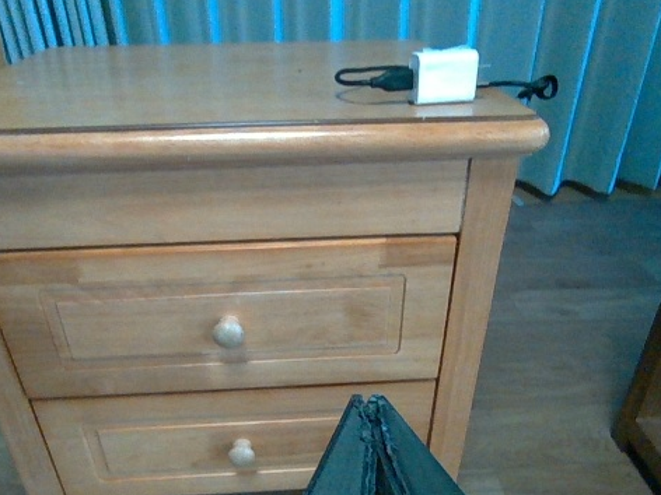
The spot at [343, 266] closer than the spot at [74, 160]? no
At what distance from the camera does the spot at [352, 9] appear? A rough figure will do. 140 centimeters
Judging from the image, how far is the drawer seen at [221, 311] from the spot at [440, 470]? A rough figure will do. 39 centimeters
For the spot at [193, 322] and the spot at [256, 129], which is farther from the camera? the spot at [193, 322]
Please tell me the depth of the drawer seen at [221, 311] as seen from the camera. A rough figure will do. 45 centimeters
What's the length of the vector from the spot at [420, 302] to the spot at [193, 322]? A rough figure will do. 19 centimeters
How far is the spot at [74, 160] located from the spot at [256, 129]? A rough figure will do. 13 centimeters
